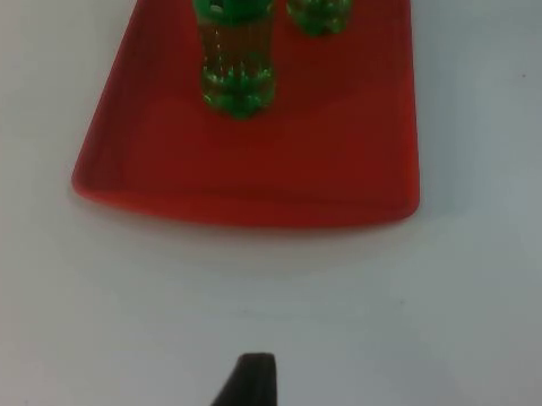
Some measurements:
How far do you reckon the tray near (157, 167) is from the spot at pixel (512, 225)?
The spot at pixel (512, 225) lies at a distance from the tray near (157, 167) of about 0.267 m.
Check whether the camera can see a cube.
no
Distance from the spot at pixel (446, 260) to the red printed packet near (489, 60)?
I can't see the red printed packet here.
